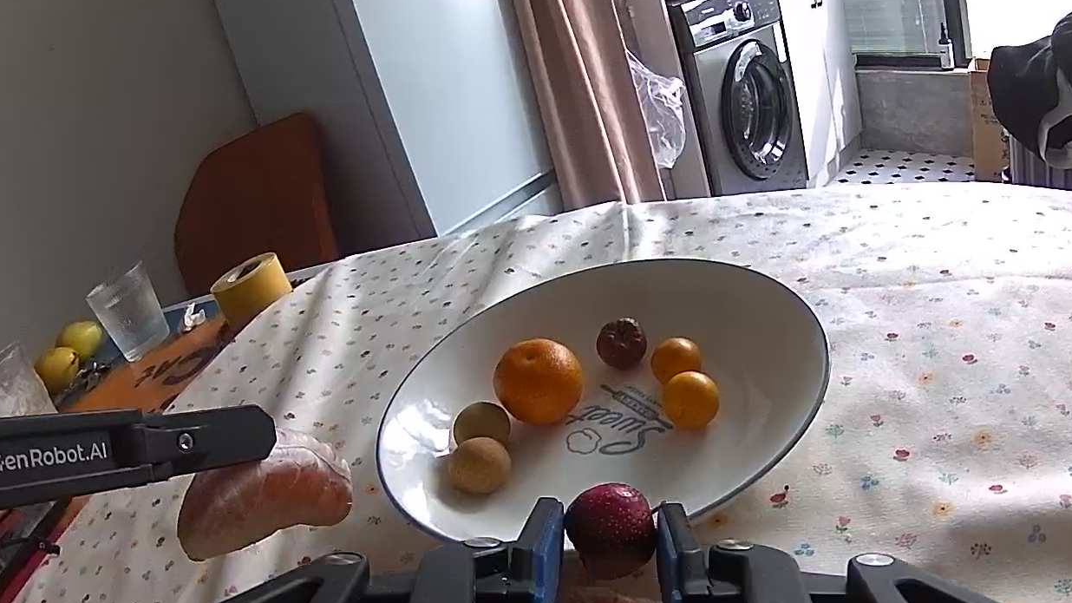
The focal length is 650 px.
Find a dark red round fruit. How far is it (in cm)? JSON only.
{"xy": [607, 521], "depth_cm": 12.8}
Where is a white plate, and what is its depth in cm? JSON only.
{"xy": [761, 341], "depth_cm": 30.4}
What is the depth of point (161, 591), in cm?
28.4
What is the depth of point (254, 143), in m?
1.136
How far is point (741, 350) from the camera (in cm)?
31.3
